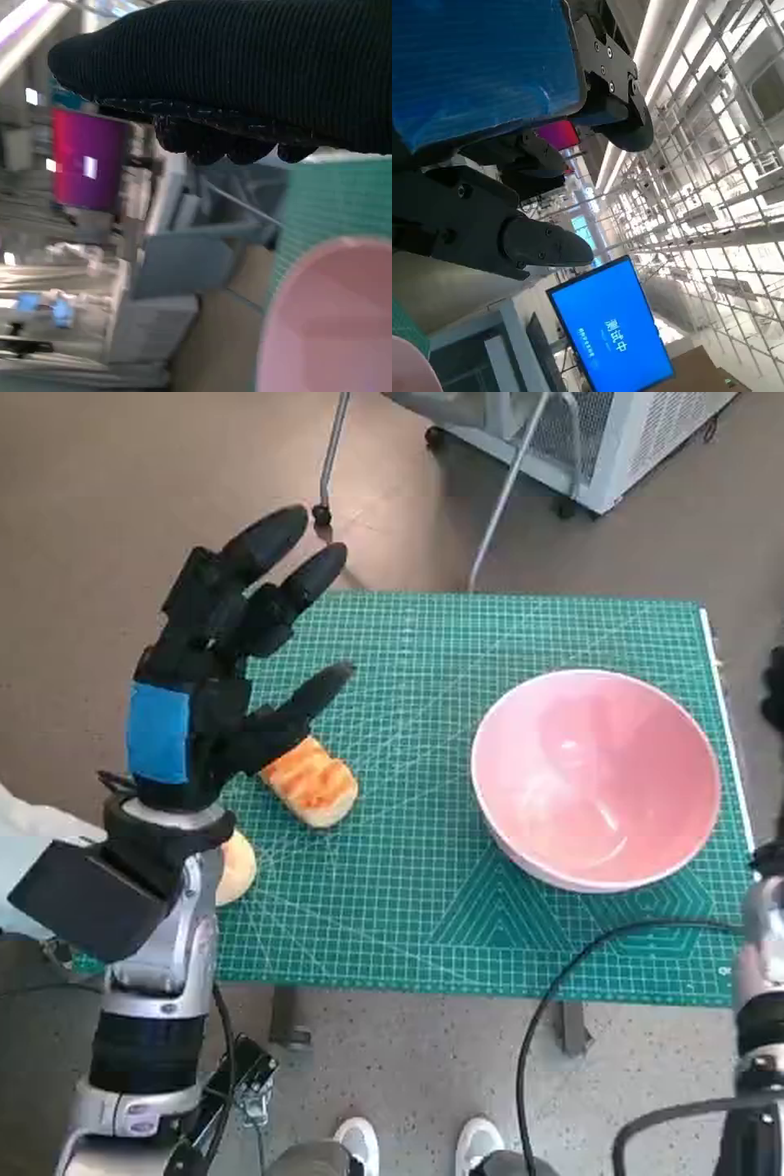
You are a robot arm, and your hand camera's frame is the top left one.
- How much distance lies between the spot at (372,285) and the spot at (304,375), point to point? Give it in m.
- 0.097 metres
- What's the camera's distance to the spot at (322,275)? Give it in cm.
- 25.2 centimetres
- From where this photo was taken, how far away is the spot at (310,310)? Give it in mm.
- 268 millimetres
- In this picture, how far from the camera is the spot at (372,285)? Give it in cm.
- 23.2 centimetres
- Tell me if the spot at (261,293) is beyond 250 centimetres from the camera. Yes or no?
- No
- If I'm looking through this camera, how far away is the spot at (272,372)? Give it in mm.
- 276 millimetres
